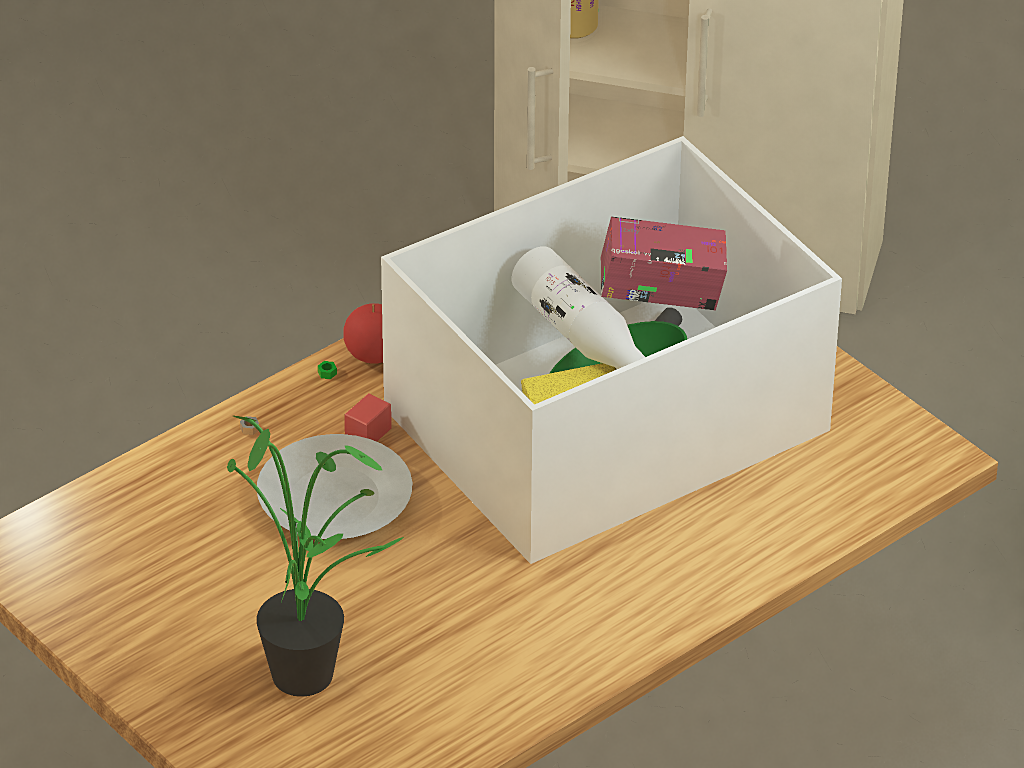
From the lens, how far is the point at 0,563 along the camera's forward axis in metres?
4.25

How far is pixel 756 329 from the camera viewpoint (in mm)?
4246

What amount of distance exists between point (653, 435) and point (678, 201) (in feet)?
1.24

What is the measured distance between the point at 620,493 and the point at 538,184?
1.36 meters

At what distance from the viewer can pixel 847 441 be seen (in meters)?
4.41

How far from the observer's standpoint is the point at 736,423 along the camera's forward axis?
14.175 feet

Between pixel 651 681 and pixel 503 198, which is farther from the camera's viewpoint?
pixel 503 198

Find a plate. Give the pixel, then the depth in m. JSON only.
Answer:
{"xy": [338, 485], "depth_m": 4.345}

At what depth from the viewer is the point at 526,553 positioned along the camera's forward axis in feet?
13.97

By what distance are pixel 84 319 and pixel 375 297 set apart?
0.42m

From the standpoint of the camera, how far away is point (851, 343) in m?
5.73

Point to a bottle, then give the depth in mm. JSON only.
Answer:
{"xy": [574, 308], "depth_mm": 4317}

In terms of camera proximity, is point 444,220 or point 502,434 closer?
point 502,434

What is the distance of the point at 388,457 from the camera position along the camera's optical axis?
4.36m

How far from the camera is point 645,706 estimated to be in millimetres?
5179

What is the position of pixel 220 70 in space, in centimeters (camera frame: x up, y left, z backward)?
(49.3, 45.8, -622.4)

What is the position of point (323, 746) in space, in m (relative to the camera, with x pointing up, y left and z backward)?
(-0.371, 0.193, -4.052)

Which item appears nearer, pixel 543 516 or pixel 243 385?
pixel 543 516

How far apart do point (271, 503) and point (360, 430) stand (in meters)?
0.14
